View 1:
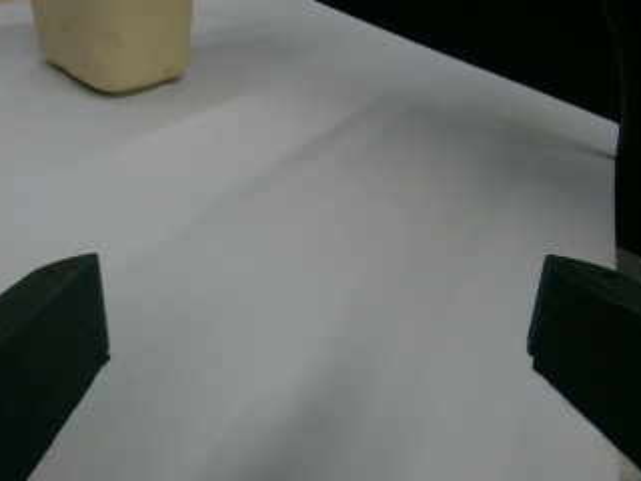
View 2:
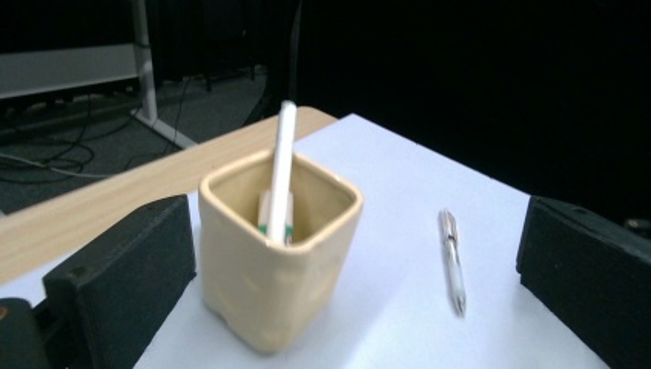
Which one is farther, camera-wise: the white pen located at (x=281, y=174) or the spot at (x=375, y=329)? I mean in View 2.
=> the spot at (x=375, y=329)
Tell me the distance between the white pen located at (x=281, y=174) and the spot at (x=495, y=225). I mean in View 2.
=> 311mm
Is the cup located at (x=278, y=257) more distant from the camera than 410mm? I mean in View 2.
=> nope
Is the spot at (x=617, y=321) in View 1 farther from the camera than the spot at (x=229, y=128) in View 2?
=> nope
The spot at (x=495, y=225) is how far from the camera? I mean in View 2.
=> 411mm
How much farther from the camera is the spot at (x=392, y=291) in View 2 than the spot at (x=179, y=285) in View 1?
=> 115mm
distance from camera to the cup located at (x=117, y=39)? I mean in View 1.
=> 248mm
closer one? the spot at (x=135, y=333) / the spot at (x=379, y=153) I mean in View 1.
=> the spot at (x=135, y=333)
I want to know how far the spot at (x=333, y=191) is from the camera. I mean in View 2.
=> 229mm
